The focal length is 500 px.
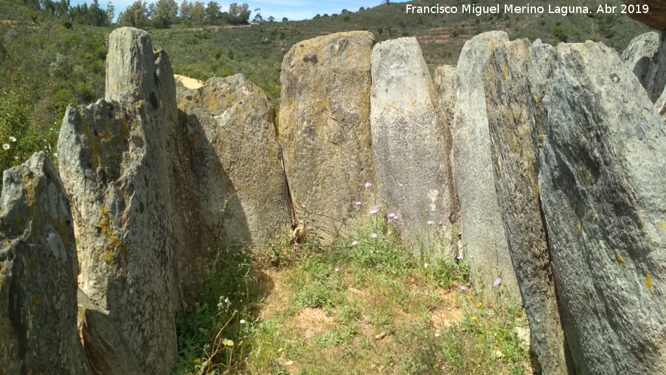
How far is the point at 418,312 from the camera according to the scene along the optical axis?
406 centimetres

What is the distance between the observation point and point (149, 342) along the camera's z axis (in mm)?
3119

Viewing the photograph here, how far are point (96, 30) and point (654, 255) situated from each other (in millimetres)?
34367

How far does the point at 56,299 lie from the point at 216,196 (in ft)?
8.39

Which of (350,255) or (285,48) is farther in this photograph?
(285,48)

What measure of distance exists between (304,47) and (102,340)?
3522 millimetres

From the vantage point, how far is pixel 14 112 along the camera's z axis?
5980mm

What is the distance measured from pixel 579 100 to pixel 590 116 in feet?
0.33

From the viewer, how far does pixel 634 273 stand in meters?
2.13

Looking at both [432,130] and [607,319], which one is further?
[432,130]

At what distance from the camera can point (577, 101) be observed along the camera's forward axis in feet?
7.56

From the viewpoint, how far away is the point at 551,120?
2475mm

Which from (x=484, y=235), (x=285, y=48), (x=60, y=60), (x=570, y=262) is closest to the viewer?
(x=570, y=262)

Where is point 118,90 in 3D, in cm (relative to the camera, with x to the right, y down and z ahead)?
(-159, -72, 367)

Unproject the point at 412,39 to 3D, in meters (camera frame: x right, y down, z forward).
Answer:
(0.78, -1.46, 4.88)

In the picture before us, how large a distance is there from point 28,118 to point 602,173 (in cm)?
722

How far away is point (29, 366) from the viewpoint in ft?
7.17

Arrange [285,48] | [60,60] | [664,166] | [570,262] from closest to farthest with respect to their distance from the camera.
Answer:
1. [664,166]
2. [570,262]
3. [60,60]
4. [285,48]

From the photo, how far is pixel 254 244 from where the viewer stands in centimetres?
496

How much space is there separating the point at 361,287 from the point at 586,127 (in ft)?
8.74

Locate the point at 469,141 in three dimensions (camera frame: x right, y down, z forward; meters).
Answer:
(1.18, -0.40, 4.30)

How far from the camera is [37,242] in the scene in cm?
230

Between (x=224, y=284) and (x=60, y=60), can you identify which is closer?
(x=224, y=284)
